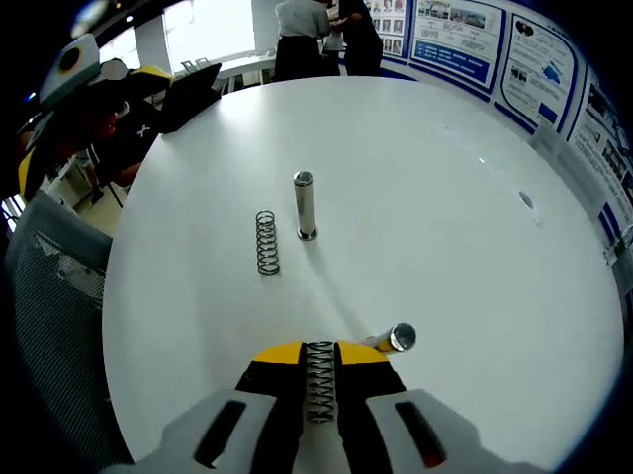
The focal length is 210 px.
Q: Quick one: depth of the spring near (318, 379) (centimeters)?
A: About 10.0 centimeters
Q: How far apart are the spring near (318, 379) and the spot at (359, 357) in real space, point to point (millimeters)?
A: About 38 millimeters
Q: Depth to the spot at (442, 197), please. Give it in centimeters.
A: About 19.5 centimeters
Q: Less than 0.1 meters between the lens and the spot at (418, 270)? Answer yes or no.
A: No
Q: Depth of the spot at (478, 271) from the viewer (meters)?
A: About 0.146 meters
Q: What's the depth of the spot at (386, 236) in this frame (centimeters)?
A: About 16.6 centimeters
